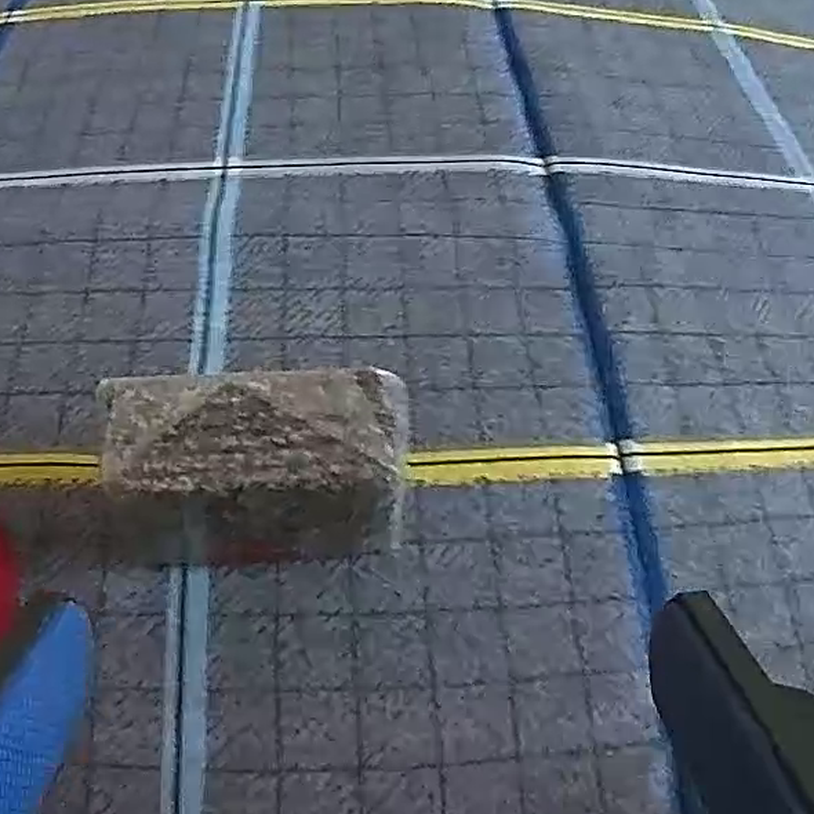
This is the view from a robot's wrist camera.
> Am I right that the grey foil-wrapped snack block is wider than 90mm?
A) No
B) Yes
A) No
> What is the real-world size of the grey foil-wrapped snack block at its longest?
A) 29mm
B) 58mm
B) 58mm
